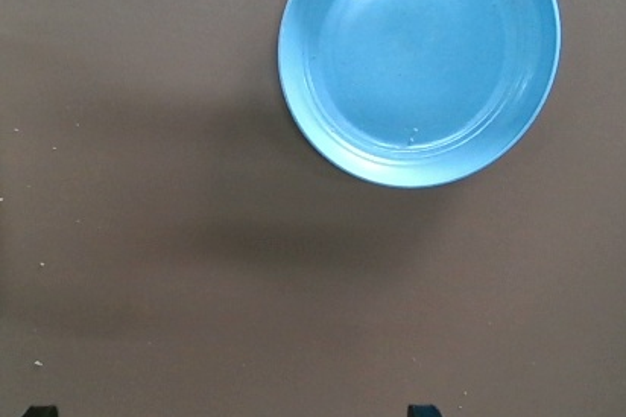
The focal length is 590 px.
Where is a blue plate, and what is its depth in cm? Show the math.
Pixel: (421, 40)
Edges: (280, 44), (559, 44)
Size in the image = 559 - 280 = 279 px
Actual size ≈ 19.6 cm
Distance = focal length × actual size / size in the image = 590 × 19.6 / 279 = 41.4 cm
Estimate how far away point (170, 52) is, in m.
0.446
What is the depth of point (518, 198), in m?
0.475
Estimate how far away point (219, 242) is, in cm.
49.4
